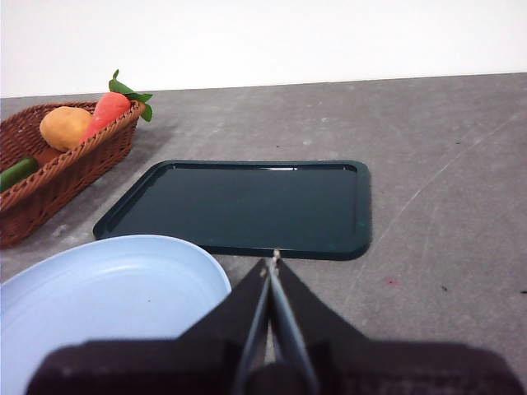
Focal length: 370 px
Prompt: Does reaching the dark tray near (248, 206) mean moving the hand left or right?
Response: Left.

Prompt: How far ahead of your fingertips is the dark tray near (248, 206), counting only the way the gripper faces?
Response: 24cm.

